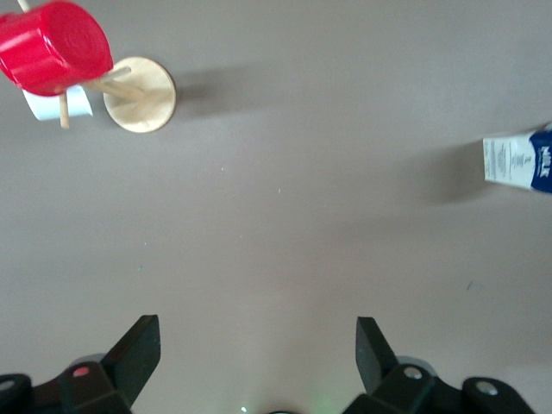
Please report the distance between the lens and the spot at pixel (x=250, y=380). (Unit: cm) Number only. 67.7
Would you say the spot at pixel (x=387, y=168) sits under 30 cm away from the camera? No
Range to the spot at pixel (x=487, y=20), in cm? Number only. 52.8
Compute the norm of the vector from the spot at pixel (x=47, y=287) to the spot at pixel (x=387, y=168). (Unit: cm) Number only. 69.5
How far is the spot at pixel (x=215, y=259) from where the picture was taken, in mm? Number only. 631
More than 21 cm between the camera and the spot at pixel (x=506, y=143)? Yes
